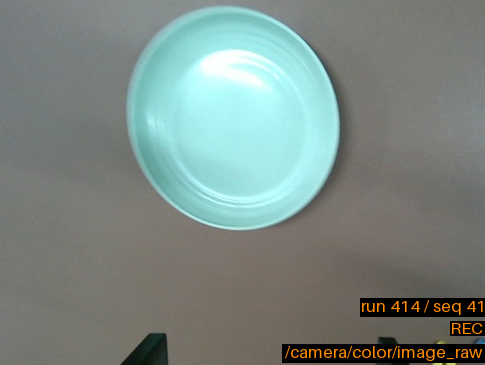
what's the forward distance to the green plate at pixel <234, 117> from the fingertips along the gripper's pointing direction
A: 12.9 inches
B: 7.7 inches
B
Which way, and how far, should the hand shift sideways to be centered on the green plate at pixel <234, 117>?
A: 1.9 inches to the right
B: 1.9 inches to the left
B
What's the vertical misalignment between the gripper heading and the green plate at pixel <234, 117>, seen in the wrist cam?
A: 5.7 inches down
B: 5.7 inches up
B
